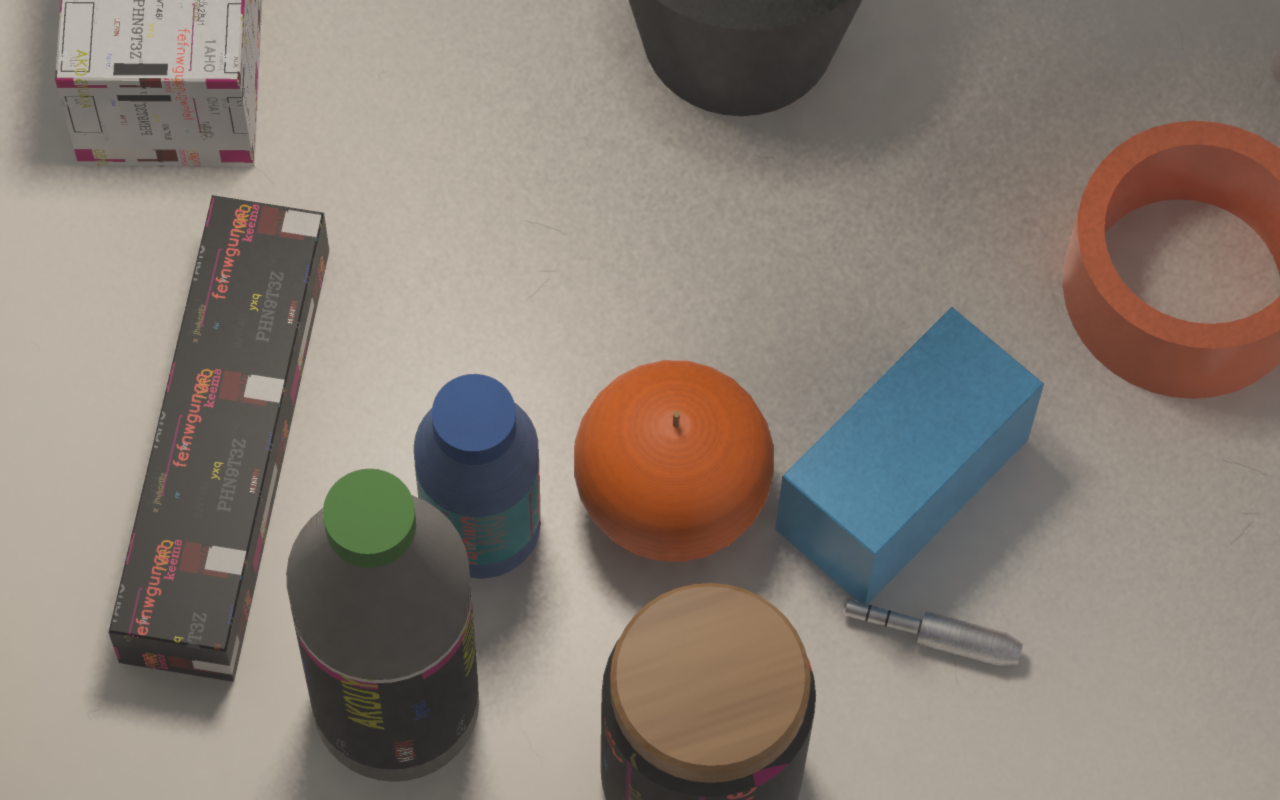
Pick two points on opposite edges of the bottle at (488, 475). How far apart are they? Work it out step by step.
Real span ≈ 4.5 cm
Endpoints: (416, 480), (539, 472)
Span in pixels = sqrt((539 - 416)^2 + (480 - 472)^2) = 123 px
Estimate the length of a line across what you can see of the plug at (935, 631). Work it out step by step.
Real span ≈ 6.8 cm
Endpoints: (844, 606), (1020, 654)
Span in pixels = sqrt((1020 - 844)^2 + (654 - 606)^2) = 182 px
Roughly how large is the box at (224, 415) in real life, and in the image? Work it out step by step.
Real span ≈ 18.5 cm
Endpoints: (168, 670), (271, 204)
Span in pixels = sqrt((271 - 168)^2 + (670 - 204)^2) = 477 px
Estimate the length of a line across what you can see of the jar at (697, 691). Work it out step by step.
Real span ≈ 7.6 cm
Endpoints: (601, 691), (815, 691)
Span in pixels = 815 - 601 = 214 px
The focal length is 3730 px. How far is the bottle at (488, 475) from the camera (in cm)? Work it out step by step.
Depth = focal length * real span / span in pixels = 3730 * 4.5 / 123 = 136.5 cm
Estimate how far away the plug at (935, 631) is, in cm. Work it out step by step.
Depth = focal length * real span / span in pixels = 3730 * 6.8 / 182 = 139.4 cm
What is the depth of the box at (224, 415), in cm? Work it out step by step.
Depth = focal length * real span / span in pixels = 3730 * 18.5 / 477 = 144.7 cm
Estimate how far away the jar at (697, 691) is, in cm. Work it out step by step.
Depth = focal length * real span / span in pixels = 3730 * 7.6 / 214 = 132.5 cm
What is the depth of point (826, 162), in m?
1.489
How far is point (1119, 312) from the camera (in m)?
1.412
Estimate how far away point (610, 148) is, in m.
1.490
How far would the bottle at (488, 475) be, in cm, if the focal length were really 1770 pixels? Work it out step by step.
Depth = focal length * real span / span in pixels = 1770 * 4.5 / 123 = 64.8 cm
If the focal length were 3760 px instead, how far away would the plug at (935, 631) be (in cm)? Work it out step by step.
Depth = focal length * real span / span in pixels = 3760 * 6.8 / 182 = 140.5 cm
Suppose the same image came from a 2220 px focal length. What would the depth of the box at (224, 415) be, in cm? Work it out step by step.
Depth = focal length * real span / span in pixels = 2220 * 18.5 / 477 = 86.1 cm
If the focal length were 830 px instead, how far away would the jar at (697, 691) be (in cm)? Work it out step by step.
Depth = focal length * real span / span in pixels = 830 * 7.6 / 214 = 29.5 cm
